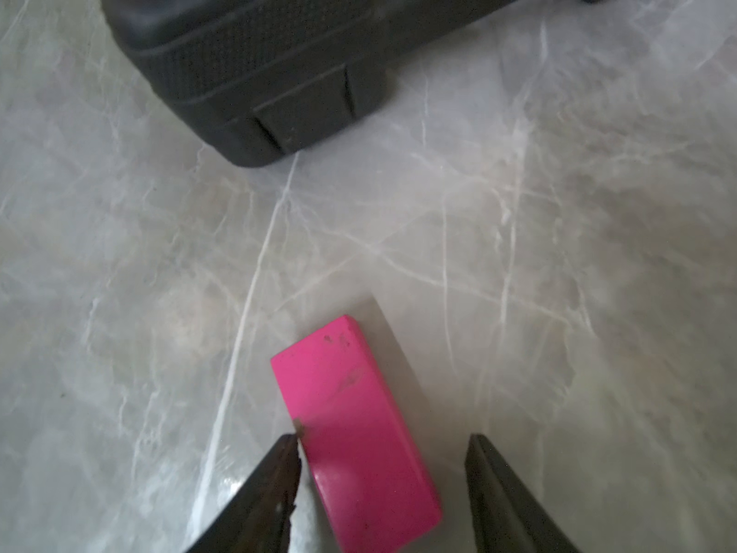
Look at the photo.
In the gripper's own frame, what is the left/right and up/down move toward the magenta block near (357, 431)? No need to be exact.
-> left by 1 cm, up by 1 cm
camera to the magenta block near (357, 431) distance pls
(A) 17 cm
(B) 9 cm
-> B
